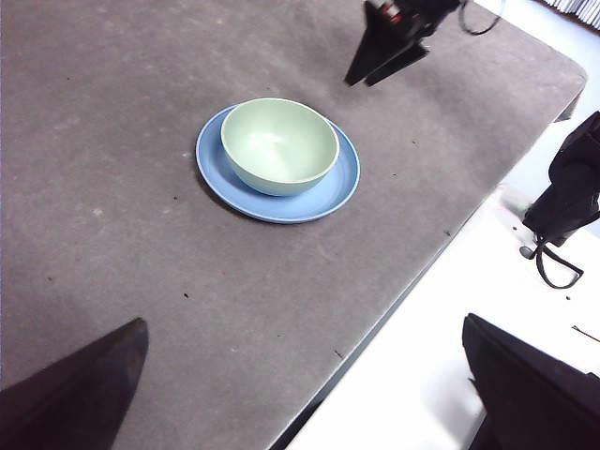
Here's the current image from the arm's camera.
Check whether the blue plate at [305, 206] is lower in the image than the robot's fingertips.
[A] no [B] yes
A
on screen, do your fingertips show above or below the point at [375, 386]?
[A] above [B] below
A
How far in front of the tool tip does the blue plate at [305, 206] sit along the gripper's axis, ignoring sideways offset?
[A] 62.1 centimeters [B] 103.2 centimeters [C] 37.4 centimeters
C
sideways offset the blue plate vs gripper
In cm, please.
0.3 centimeters left.
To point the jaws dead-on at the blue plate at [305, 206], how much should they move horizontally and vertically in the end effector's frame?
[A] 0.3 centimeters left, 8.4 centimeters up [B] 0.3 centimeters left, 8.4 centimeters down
B
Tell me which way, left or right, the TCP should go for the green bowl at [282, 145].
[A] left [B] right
A
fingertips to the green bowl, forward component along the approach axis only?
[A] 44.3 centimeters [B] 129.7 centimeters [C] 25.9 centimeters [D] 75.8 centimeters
A
